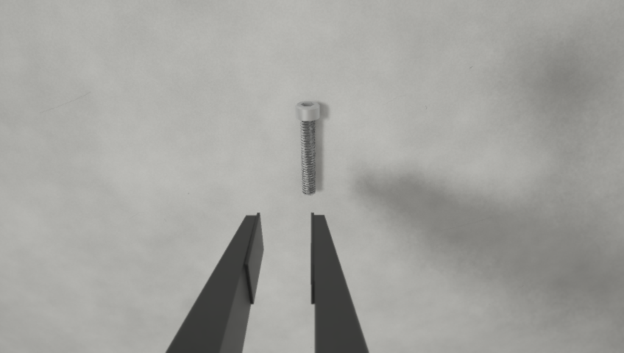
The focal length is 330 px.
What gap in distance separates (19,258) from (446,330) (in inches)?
12.49

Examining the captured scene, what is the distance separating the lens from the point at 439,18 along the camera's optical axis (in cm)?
15.1

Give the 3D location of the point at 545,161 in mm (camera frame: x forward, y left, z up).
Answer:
(187, -133, 9)

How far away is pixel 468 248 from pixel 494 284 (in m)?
0.044

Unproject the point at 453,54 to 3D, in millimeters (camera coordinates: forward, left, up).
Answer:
(159, -68, 59)

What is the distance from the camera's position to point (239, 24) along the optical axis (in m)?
0.152

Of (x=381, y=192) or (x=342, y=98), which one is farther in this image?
(x=381, y=192)

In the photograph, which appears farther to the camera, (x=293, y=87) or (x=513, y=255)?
(x=513, y=255)

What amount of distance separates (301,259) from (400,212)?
0.074 meters

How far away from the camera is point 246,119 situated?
175mm

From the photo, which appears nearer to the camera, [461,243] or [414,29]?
[414,29]

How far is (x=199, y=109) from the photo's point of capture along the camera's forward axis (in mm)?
173

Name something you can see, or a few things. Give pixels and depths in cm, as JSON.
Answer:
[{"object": "bolt", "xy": [307, 143], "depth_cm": 17.2}]

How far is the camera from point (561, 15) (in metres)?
0.150

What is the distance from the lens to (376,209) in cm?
20.4

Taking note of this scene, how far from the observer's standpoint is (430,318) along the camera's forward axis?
0.840ft

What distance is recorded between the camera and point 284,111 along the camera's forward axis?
0.568 feet

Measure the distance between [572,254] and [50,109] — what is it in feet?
1.081
